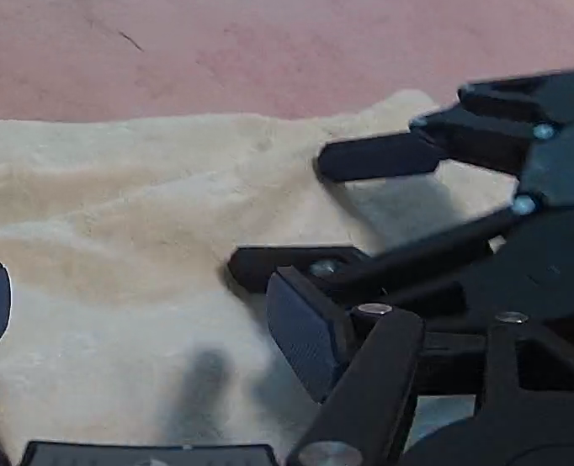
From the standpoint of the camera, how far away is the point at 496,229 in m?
0.131

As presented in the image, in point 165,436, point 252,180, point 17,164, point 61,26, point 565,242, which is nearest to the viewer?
point 565,242

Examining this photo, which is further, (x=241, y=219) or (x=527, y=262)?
(x=241, y=219)

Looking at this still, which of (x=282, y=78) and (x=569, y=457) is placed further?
(x=282, y=78)

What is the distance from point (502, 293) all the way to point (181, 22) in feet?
0.909

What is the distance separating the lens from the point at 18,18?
294 mm

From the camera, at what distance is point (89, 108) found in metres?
0.265

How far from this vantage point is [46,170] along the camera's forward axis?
213 mm

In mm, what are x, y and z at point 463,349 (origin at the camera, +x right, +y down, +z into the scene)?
(28, 19, 96)

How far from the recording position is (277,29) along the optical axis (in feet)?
1.199

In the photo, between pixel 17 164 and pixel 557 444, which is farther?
pixel 17 164

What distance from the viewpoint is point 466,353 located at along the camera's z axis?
0.095 meters

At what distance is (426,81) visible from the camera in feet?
1.234

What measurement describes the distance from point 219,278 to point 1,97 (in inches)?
5.14

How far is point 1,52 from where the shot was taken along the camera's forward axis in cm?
27.2

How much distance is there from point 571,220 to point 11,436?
0.149 meters

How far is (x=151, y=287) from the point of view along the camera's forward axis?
20.5 centimetres

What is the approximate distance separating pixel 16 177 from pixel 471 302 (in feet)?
0.525

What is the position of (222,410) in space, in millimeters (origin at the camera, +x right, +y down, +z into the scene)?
(-18, 54, 187)

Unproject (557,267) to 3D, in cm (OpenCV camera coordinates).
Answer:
(5.3, 0.8, 11.6)

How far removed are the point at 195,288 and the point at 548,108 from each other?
0.125 m

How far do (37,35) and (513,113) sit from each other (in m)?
0.235

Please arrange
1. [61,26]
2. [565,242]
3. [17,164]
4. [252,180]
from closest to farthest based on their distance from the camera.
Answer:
[565,242]
[17,164]
[252,180]
[61,26]
